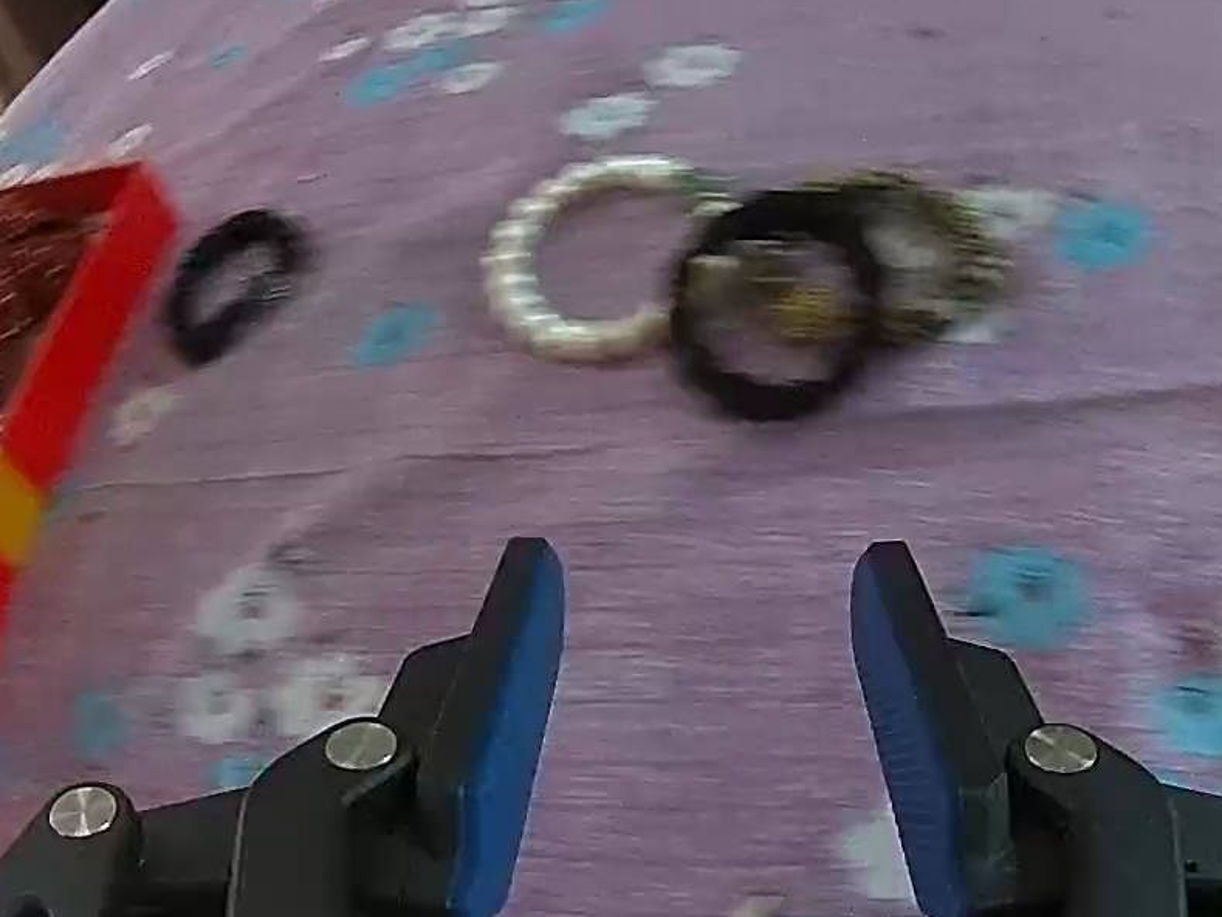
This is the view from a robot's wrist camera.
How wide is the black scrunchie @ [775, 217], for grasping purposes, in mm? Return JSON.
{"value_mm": 50}
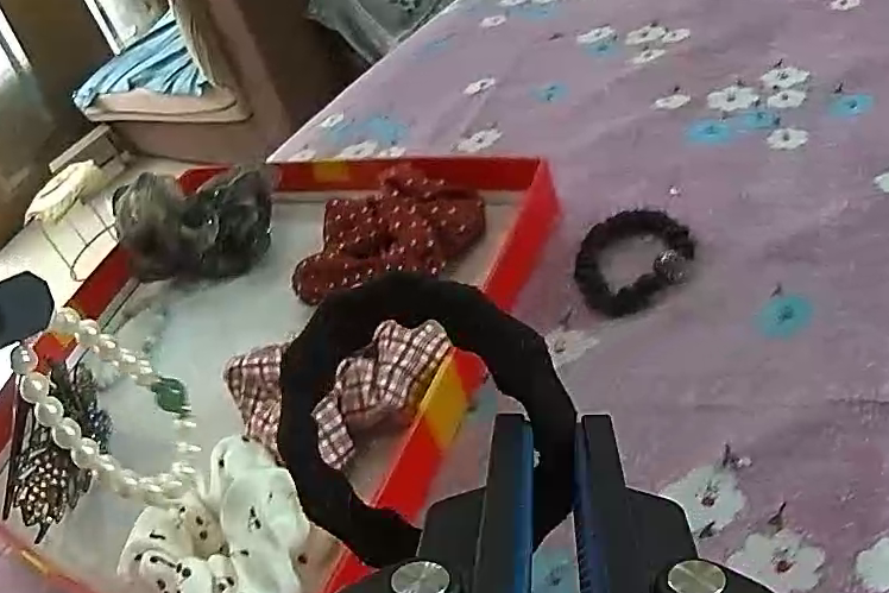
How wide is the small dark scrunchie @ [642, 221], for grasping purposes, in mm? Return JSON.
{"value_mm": 54}
